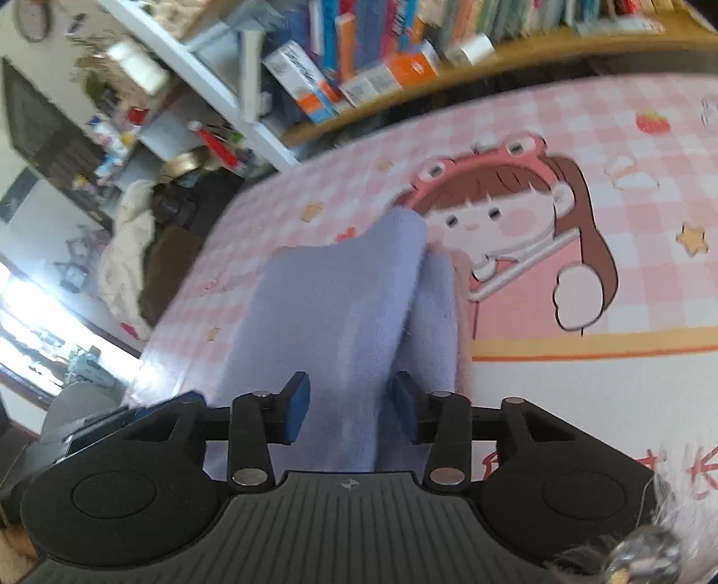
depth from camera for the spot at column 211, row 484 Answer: 5.1 cm
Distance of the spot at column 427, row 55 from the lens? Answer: 34.3 cm
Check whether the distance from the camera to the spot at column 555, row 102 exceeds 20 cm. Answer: Yes
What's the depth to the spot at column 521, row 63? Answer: 28.8 cm
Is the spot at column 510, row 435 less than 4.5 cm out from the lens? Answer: No
